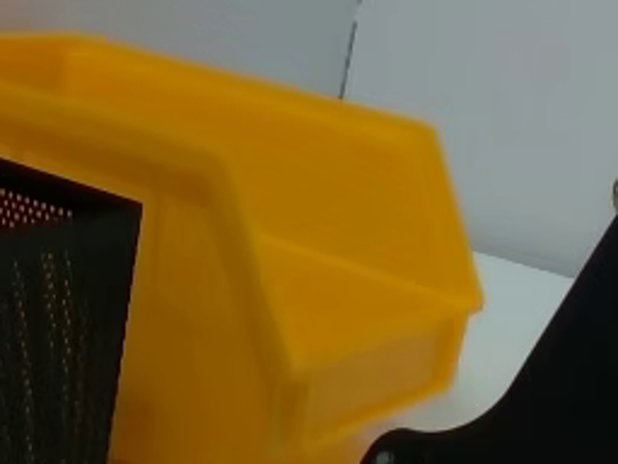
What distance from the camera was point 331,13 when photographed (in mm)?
904

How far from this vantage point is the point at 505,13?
898 millimetres

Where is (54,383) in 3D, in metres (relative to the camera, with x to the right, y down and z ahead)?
(-0.068, 0.040, 0.390)

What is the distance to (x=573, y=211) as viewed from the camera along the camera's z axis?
903 mm

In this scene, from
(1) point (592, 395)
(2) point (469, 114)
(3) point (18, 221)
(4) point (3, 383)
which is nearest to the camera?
(1) point (592, 395)

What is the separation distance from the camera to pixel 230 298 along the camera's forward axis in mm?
454

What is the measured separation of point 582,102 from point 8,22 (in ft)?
1.29

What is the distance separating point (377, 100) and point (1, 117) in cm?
47.1

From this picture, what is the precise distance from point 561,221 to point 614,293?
2.047 feet

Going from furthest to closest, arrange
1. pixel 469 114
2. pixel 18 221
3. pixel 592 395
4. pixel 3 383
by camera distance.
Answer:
pixel 469 114 → pixel 18 221 → pixel 3 383 → pixel 592 395

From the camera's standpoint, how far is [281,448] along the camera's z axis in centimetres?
46.0

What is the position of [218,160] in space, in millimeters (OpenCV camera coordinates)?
(-27, -22, 444)

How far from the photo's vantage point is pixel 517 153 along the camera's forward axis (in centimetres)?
90.9

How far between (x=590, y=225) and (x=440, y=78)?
5.08 inches

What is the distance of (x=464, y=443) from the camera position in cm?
28.4

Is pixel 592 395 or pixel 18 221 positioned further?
pixel 18 221

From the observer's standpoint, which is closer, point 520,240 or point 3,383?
point 3,383

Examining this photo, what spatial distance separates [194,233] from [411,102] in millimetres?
488

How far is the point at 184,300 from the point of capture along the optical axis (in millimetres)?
465

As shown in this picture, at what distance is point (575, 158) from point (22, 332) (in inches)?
22.75

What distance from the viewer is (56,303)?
0.38 m

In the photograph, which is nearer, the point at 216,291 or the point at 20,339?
the point at 20,339

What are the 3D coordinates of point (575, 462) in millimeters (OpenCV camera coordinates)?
(49, 43, 273)
